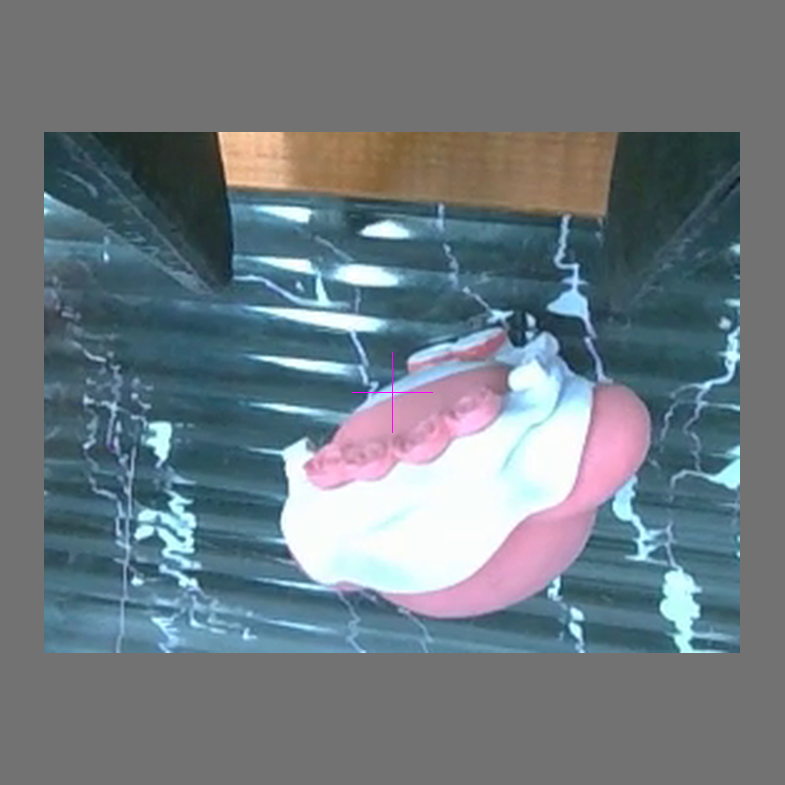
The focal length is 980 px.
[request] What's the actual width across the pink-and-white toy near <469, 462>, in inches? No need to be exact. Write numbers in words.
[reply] two inches
